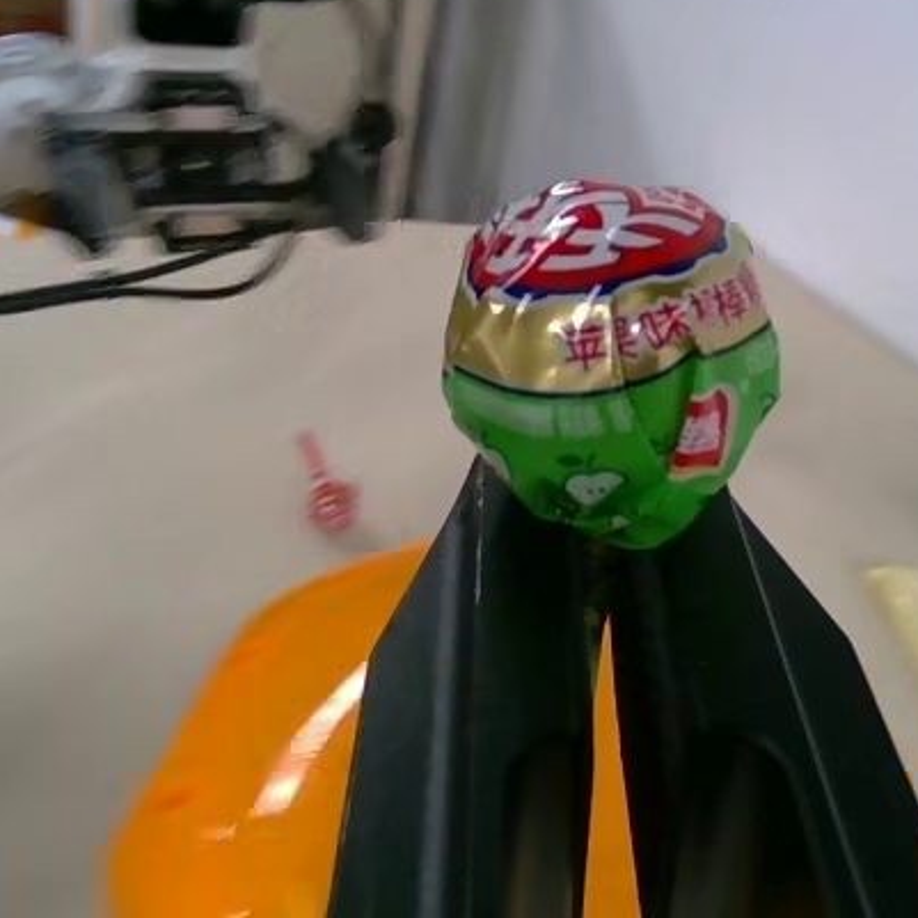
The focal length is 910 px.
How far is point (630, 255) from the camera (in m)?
0.067
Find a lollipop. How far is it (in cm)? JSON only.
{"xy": [610, 339], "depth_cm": 6.3}
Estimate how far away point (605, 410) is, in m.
0.063
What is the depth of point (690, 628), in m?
0.065
